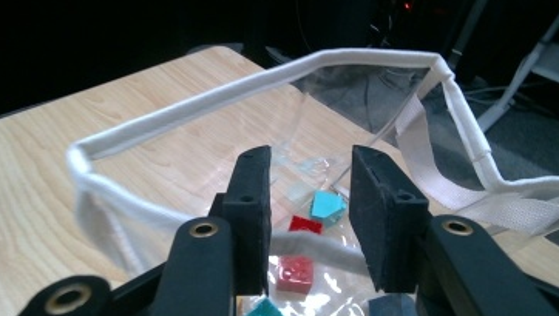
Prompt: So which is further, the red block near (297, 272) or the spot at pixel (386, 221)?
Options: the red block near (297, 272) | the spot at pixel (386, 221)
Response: the red block near (297, 272)

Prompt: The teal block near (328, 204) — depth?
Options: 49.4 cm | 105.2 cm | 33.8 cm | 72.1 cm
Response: 33.8 cm

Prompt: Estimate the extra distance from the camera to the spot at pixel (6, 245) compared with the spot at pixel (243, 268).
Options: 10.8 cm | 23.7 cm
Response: 23.7 cm

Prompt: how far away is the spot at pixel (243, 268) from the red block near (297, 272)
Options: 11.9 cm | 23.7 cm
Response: 23.7 cm

